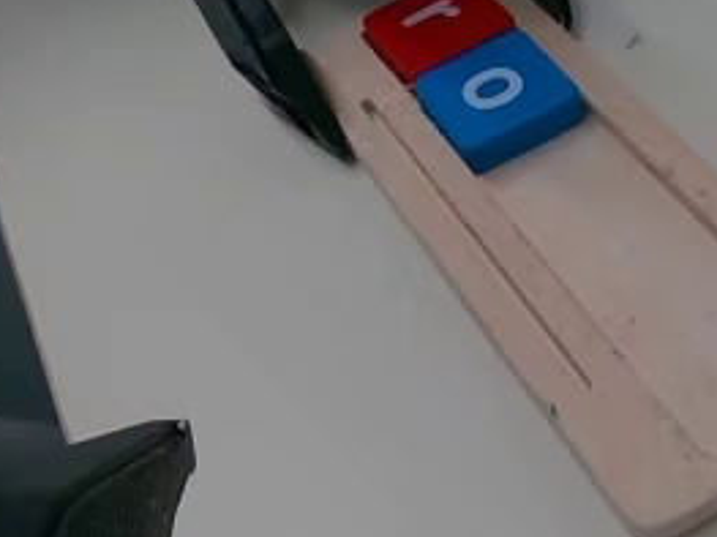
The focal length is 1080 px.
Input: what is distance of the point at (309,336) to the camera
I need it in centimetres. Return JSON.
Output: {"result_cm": 24}
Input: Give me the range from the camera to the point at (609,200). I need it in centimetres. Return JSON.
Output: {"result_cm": 23}
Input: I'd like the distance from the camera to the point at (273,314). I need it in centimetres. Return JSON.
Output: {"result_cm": 25}
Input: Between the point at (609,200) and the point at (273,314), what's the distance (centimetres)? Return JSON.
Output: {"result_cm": 8}
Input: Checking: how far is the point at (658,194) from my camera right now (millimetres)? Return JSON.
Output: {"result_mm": 232}
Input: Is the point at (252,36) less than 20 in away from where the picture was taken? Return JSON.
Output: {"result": true}
